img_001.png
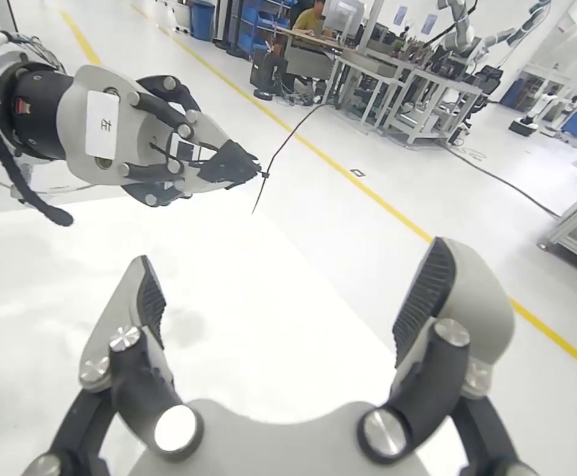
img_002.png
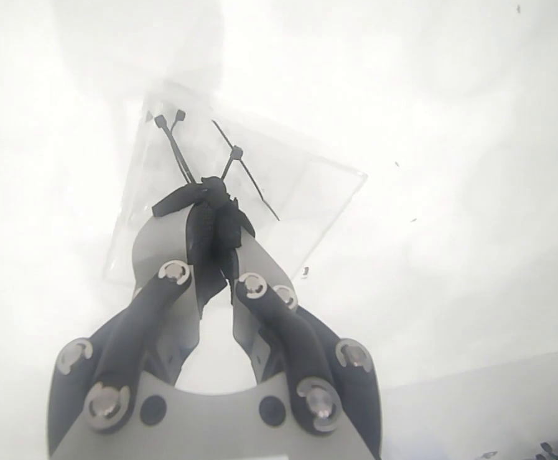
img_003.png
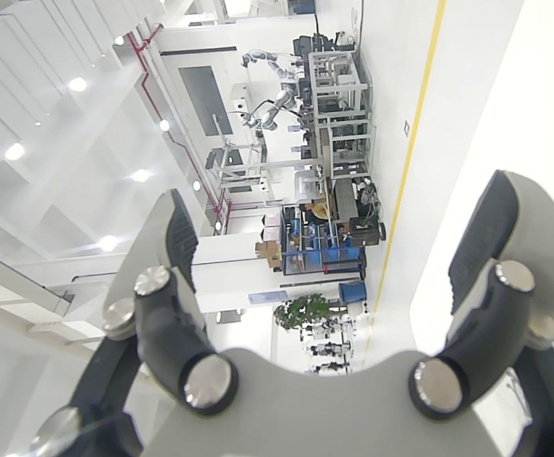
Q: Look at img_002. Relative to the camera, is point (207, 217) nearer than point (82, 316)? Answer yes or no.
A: Yes
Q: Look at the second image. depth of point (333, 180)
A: Roughly 6.9 inches
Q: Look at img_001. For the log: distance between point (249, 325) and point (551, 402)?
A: Roughly 67.1 inches
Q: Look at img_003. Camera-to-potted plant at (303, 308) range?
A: Roughly 239.8 inches
